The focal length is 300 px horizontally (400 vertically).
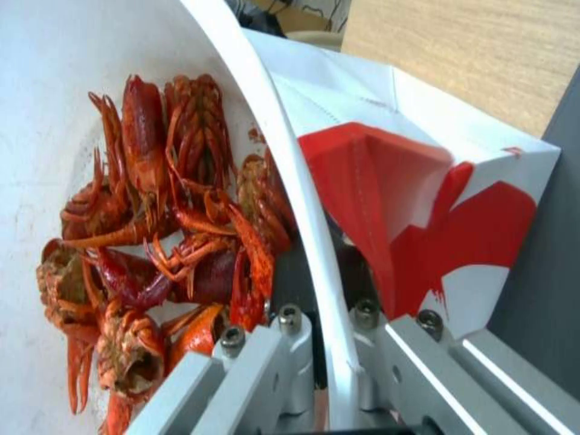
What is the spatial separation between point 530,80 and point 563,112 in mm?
33

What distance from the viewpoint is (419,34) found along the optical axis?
1.056ft

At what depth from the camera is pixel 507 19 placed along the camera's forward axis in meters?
0.267

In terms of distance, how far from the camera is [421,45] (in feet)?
1.055

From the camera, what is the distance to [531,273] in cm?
28.5

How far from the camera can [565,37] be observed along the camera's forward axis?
242 mm

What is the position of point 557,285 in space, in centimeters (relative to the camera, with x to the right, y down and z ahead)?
(24.2, 4.4, 26.8)

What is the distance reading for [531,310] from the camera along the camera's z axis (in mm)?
285

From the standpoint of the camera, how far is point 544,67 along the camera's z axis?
25.2cm

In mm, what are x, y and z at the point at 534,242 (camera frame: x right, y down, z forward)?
(233, 16, 282)

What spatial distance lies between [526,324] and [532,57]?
0.613 ft

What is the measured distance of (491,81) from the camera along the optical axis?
278mm

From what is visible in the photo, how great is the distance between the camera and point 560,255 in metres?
0.266

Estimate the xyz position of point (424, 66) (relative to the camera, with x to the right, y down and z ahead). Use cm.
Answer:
(14.5, -12.5, 32.0)
